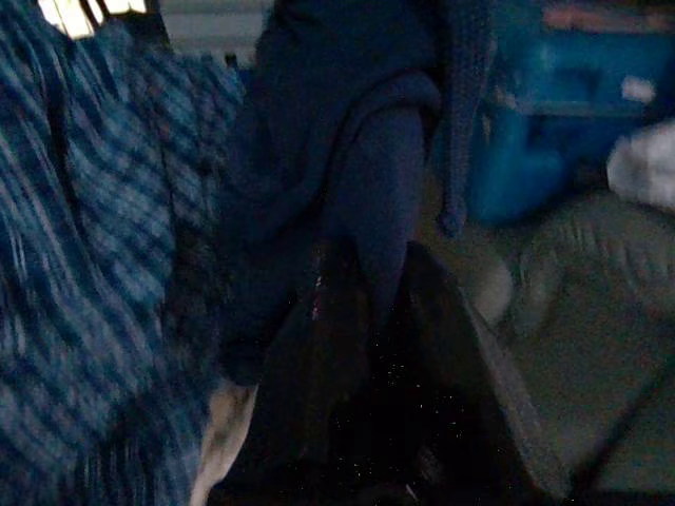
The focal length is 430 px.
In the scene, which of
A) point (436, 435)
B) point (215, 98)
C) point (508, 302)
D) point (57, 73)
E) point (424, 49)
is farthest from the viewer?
point (508, 302)

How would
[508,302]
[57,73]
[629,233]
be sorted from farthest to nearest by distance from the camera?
1. [508,302]
2. [629,233]
3. [57,73]

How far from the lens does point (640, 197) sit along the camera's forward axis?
0.492 metres

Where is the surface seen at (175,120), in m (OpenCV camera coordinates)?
(-0.123, -0.096, 0.317)

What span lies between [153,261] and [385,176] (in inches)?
9.82

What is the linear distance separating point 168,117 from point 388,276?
0.958 ft

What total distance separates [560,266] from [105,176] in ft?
1.743

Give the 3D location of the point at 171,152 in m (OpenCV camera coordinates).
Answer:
(-0.126, -0.072, 0.317)

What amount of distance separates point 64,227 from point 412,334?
254mm

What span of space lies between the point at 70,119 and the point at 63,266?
0.088 m

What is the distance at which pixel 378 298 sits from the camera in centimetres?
7.4

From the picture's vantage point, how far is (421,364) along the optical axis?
0.064 meters

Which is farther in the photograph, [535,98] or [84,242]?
[535,98]

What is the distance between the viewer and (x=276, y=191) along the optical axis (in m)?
0.122

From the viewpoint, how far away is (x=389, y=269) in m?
0.074

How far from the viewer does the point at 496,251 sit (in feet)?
2.158

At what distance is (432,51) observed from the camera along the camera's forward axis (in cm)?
8.6

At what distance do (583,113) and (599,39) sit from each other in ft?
0.281

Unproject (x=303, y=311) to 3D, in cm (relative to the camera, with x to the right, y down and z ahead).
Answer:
(-0.5, 0.9, 6.4)

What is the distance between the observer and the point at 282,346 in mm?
63

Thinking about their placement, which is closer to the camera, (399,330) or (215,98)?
(399,330)

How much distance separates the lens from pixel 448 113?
0.089 m

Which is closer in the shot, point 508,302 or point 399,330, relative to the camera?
point 399,330
